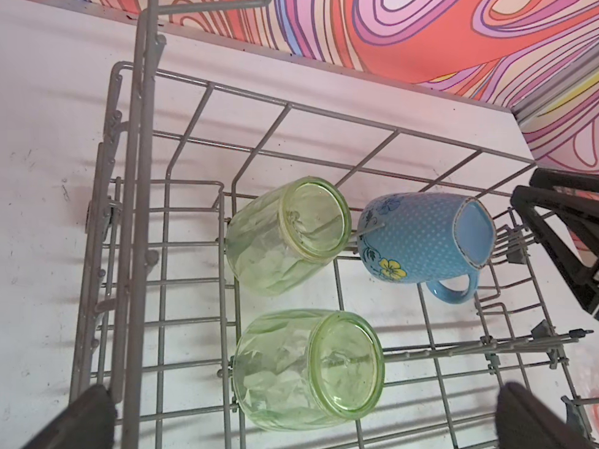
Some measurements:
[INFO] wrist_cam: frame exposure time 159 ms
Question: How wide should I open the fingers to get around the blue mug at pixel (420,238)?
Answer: In reality, the blue mug at pixel (420,238) is 8.0 cm wide.

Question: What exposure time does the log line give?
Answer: The log line gives an exposure time of 159 ms.

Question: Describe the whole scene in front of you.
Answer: A grey wire rack stands on a pale surface, holding two greenish clear glass containers and a blue mug with a yellow flower on it, all lying on their sides. Behind the rack is a brightly coloured swirling pattern in red, orange, pink and other colours. A black object reaches in from the right edge.

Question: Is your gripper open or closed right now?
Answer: It looks open, with the blurry dark tips at the two bottom corners far apart.

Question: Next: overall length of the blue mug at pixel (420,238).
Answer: The length of the blue mug at pixel (420,238) is about 11.7 cm.

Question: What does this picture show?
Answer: It shows a wire dish rack seen from above, with two greenish glass containers and a blue mug in it.

